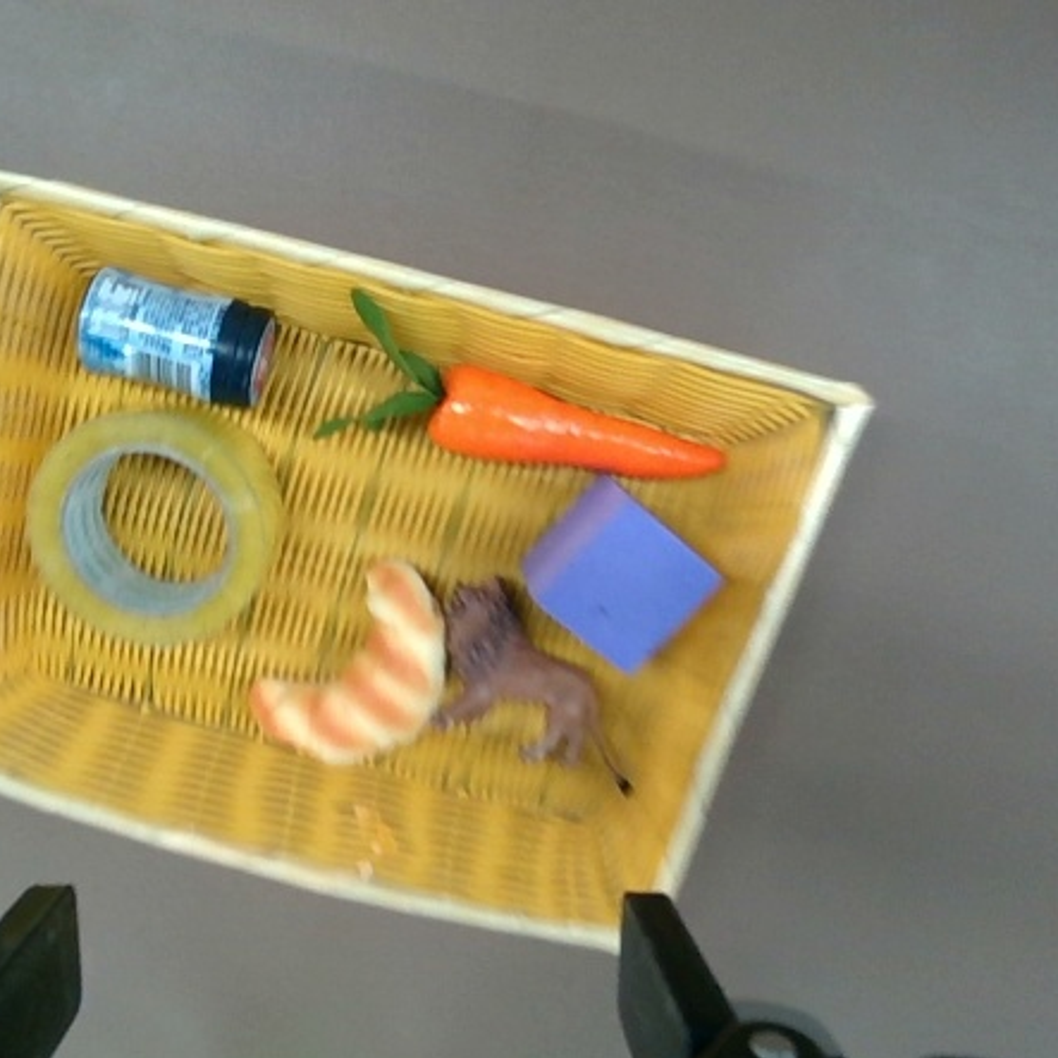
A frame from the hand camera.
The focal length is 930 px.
Query: If both sat the same distance from one lamp, which of the yellow basket @ column 130, row 739 or the tape would cast the smaller shadow?
Result: The tape
Query: Photographed from the same distance, which would take up fewer pixels in the image, the yellow basket @ column 130, row 739 or the tape?
Result: The tape
Query: With x growing to the right, is centre_x minus the yellow basket @ column 130, row 739's x greater than zero?
Result: Yes
